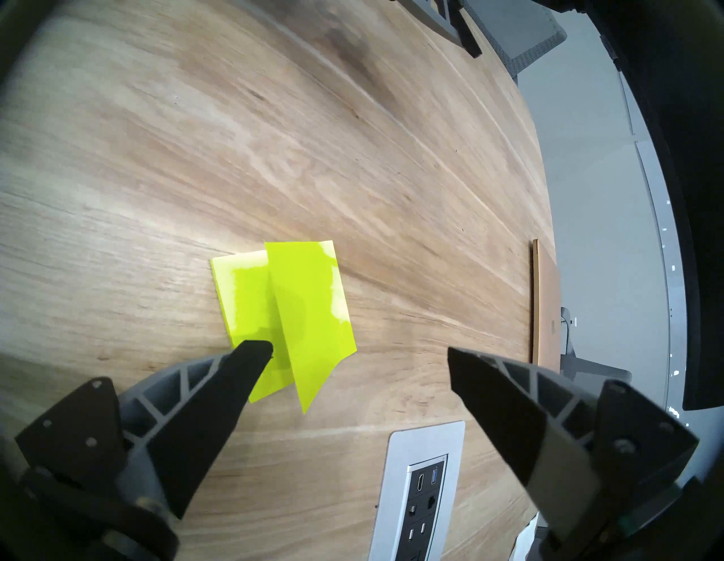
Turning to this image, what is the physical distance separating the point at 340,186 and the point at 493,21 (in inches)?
44.61

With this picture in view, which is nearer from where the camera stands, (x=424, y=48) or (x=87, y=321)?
(x=87, y=321)

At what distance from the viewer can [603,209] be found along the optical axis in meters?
1.893

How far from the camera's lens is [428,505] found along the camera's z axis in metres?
0.227

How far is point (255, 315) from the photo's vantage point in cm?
14.5

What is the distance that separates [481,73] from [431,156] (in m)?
0.331

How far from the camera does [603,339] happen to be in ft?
5.726

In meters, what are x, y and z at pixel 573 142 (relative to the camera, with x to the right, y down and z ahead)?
(1.871, -1.140, 2.066)

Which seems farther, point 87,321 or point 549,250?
point 549,250

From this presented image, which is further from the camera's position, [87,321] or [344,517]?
[344,517]

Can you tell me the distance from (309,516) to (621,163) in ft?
9.468

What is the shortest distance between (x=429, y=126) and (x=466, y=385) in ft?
0.931

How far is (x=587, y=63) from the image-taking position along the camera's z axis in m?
1.892

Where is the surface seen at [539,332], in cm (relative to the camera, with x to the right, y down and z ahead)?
(30.7, 9.8, 43.4)

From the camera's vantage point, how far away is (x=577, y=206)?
2053 millimetres

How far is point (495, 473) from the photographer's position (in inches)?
12.76

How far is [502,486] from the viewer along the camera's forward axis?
341 mm

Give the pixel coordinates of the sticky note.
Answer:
[310, 314]
